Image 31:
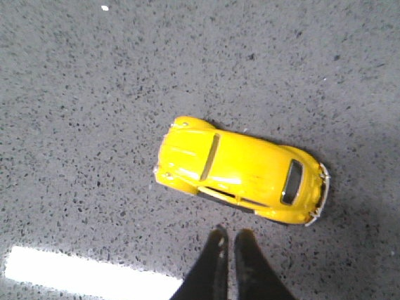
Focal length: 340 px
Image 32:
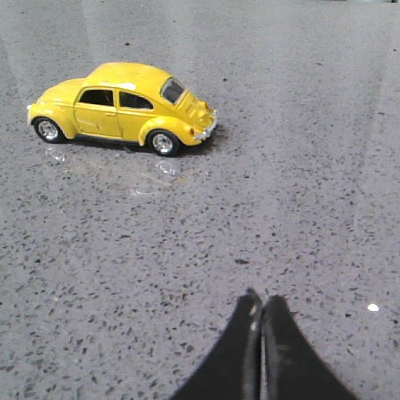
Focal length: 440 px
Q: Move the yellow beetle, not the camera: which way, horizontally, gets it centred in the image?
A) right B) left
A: A)
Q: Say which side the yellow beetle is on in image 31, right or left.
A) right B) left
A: A)
